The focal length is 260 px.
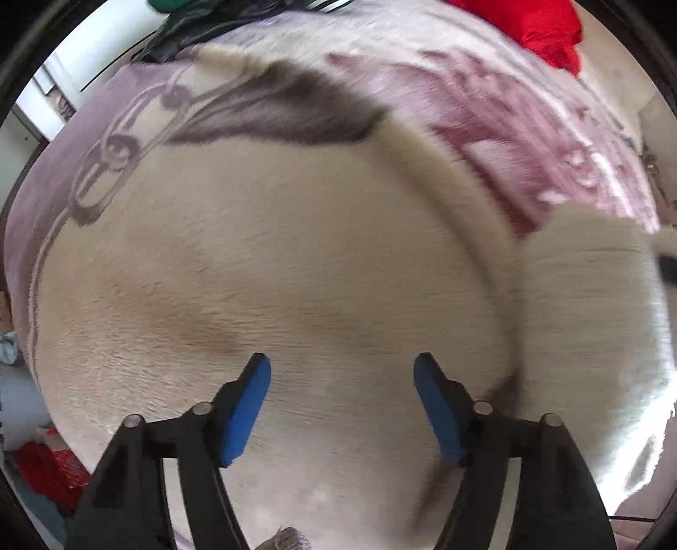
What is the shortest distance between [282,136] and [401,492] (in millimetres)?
239

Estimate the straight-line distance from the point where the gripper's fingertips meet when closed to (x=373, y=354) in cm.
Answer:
1.8

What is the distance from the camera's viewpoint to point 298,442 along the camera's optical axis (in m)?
0.119

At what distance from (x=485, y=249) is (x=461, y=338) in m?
0.061

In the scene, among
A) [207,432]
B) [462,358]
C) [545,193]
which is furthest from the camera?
[545,193]

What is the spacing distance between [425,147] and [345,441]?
0.196 m

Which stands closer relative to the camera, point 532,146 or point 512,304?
point 512,304

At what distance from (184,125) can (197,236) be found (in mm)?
101

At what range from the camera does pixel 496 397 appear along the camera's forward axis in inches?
5.24

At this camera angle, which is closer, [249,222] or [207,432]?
[207,432]

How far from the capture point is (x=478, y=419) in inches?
2.62

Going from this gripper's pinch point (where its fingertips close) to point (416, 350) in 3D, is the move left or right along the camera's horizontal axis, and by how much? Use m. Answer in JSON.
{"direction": "right", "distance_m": 0.042}

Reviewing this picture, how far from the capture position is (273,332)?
0.422ft

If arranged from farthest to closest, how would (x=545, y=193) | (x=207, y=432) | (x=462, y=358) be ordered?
1. (x=545, y=193)
2. (x=462, y=358)
3. (x=207, y=432)

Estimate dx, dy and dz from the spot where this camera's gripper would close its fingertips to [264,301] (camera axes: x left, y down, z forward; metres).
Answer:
(0.039, -0.027, 0.001)

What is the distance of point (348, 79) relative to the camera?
16.7 cm

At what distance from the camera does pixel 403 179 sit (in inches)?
6.05

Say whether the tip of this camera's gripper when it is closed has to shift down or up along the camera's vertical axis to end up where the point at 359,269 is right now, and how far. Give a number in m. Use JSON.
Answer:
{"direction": "up", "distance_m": 0.044}

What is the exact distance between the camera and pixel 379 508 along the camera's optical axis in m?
0.114

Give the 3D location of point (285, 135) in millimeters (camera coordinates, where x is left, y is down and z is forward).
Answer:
(37, -103, 152)

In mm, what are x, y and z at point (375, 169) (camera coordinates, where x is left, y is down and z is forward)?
(-22, -75, 153)

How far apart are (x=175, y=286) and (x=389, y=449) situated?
0.494 feet

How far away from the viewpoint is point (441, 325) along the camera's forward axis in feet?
0.456

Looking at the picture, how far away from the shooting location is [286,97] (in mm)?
159

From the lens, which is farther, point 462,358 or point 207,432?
point 462,358

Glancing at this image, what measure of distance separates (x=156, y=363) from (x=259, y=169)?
13.1 centimetres

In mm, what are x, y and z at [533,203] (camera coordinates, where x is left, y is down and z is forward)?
(-162, -70, 167)
